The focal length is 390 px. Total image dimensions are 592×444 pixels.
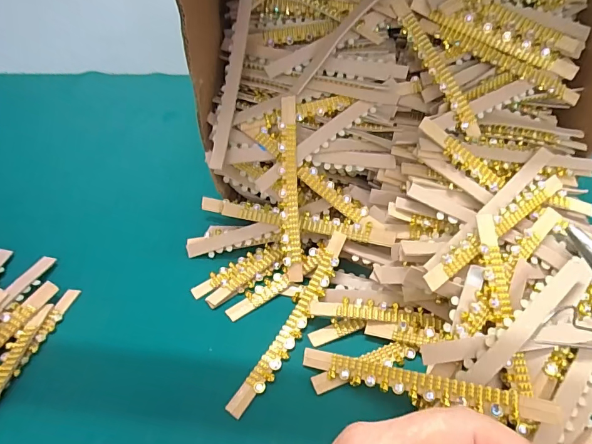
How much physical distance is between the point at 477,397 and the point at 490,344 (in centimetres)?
4.3

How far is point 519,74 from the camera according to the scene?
0.440 m

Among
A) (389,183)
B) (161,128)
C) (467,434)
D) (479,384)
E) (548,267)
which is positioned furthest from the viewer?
(161,128)

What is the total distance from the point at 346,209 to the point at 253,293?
13.5cm

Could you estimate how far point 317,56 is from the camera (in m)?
0.459

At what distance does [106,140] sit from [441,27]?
0.526 meters

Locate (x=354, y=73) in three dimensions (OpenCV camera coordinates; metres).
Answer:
(0.070, -0.176, 0.463)

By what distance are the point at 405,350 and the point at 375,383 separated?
0.050 m

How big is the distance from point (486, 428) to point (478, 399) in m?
0.183

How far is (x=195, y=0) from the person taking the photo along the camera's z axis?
1.247 ft

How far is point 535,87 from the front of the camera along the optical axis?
441 millimetres

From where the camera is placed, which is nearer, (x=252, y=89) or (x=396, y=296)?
(x=396, y=296)

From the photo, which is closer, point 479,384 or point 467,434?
point 467,434

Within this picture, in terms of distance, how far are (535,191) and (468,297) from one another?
13.9 centimetres

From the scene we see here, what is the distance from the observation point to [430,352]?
1.042 feet

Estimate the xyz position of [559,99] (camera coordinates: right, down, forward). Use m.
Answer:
(0.304, -0.142, 0.443)

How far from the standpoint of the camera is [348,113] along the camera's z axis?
43.7 centimetres

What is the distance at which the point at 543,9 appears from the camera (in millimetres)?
449

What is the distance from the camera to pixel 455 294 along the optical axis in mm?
341

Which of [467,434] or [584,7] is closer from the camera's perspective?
[467,434]

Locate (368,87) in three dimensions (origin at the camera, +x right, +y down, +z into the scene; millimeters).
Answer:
(83, -153, 445)

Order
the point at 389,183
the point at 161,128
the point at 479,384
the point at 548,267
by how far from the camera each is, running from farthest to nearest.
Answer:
the point at 161,128, the point at 389,183, the point at 548,267, the point at 479,384

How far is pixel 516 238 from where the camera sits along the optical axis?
36.3 cm
